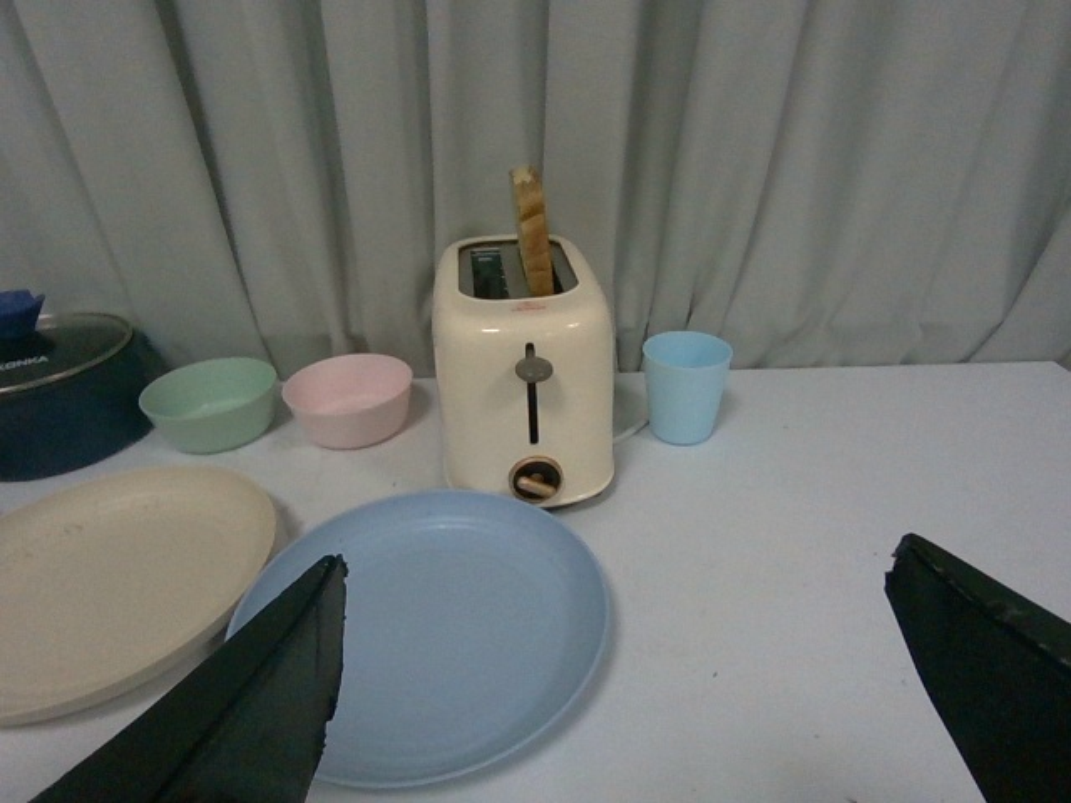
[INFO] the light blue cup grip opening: 6.3 cm
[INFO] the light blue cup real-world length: 9.9 cm
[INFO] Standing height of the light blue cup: 8.3 cm
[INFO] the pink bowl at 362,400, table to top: 4.1 cm
